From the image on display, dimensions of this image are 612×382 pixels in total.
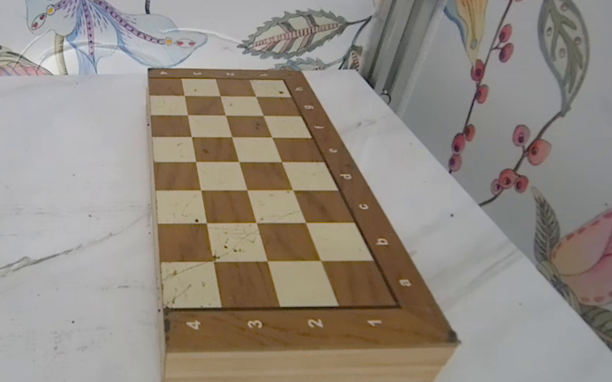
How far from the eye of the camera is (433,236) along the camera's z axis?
333 mm

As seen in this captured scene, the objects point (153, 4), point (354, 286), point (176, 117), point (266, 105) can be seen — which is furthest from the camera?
point (153, 4)

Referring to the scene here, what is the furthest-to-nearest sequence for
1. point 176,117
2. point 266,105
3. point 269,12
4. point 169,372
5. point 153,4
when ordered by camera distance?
point 269,12, point 153,4, point 266,105, point 176,117, point 169,372

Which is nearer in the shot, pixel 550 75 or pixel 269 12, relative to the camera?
pixel 550 75

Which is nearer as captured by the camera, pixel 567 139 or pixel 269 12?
pixel 567 139

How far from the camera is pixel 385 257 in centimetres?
25.7

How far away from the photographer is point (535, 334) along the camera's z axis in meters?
0.290

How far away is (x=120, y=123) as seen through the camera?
35.7 cm

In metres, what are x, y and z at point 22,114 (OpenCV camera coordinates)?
(-0.214, -0.057, 0.336)

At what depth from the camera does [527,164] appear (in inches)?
16.66

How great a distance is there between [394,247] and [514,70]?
8.98 inches

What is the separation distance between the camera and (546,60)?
16.25 inches

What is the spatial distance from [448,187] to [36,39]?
0.361 metres

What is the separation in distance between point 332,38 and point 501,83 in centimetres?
16.2

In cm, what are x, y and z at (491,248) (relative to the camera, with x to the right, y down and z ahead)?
(10.3, 3.4, 33.7)

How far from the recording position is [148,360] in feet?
0.689

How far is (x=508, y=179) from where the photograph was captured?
1.433 feet

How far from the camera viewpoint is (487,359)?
0.874 ft

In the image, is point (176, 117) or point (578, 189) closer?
point (176, 117)

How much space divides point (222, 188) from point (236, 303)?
0.078 meters

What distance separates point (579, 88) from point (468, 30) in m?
0.114

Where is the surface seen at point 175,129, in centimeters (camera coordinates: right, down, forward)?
(-8.4, -3.7, 30.7)

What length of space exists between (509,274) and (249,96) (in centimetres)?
19.0
